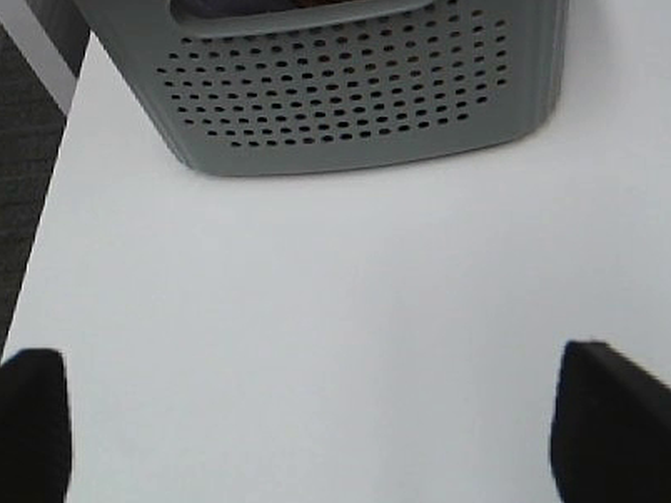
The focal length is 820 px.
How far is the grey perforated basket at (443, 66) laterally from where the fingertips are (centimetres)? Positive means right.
6.9
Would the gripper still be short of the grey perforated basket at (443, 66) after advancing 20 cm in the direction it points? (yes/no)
Yes.
